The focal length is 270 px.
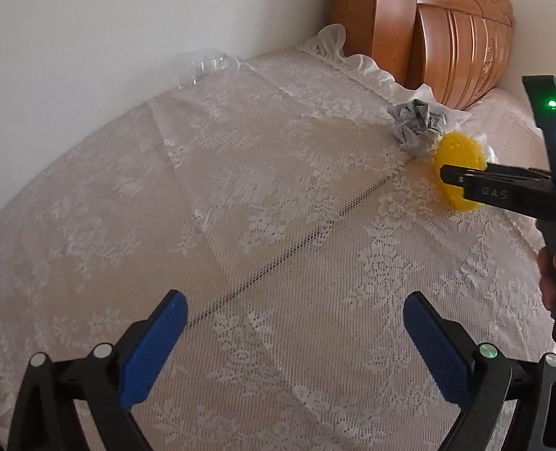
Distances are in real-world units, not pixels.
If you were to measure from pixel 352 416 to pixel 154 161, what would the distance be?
0.958 ft

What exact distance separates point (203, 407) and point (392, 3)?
548mm

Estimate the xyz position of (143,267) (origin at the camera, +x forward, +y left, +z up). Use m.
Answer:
(0.200, 0.112, -0.035)

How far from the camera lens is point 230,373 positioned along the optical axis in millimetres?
166

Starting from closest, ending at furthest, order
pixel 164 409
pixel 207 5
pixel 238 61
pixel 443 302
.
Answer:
pixel 164 409 → pixel 443 302 → pixel 207 5 → pixel 238 61

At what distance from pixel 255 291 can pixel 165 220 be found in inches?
3.98

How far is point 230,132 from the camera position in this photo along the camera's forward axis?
10.79 inches

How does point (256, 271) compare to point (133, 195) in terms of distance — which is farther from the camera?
point (133, 195)

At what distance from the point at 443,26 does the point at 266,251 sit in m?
0.603

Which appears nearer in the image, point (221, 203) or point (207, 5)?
point (221, 203)

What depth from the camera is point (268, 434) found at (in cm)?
14.5

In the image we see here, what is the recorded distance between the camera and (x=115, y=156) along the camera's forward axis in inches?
10.28

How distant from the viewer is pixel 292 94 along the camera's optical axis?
0.311 m

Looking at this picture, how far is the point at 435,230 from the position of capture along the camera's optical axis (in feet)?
0.730

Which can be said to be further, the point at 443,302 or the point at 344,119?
the point at 344,119

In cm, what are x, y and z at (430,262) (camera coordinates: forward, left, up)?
(20.7, -13.4, -3.3)

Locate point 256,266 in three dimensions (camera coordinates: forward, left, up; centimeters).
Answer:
(20.4, 1.6, -3.1)

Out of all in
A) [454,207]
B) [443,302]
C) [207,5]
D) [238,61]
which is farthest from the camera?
[238,61]

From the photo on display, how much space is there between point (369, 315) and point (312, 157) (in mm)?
157

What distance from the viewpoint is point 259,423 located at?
0.149 m

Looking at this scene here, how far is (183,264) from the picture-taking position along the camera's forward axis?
20.2 cm

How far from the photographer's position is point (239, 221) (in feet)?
0.727

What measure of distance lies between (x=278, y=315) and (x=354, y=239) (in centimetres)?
8.8
